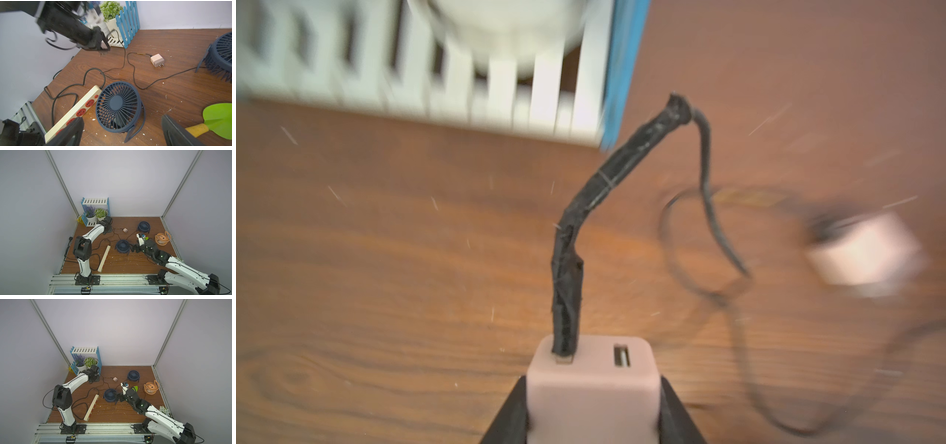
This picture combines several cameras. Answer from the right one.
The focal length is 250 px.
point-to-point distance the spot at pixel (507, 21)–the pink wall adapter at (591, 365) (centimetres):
17.7
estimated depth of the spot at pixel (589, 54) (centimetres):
17.8
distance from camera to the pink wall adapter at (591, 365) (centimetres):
7.9
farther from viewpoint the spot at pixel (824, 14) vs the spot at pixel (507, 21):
spot at pixel (824, 14)
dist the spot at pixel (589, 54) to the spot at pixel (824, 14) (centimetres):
21.1
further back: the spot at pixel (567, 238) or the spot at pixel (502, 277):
spot at pixel (502, 277)
